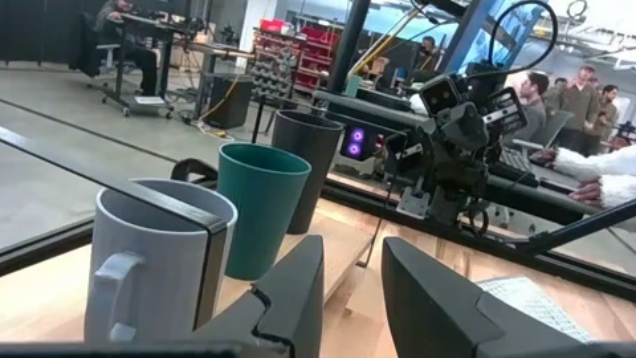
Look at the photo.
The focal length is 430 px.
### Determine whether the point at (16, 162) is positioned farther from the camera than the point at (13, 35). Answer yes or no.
no

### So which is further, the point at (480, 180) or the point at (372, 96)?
the point at (372, 96)

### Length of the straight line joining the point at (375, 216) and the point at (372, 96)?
approx. 2 feet

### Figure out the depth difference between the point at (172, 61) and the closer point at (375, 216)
approx. 14 feet

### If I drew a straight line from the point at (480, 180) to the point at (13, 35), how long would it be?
approx. 18 feet

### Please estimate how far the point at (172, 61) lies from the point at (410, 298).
approx. 18 feet

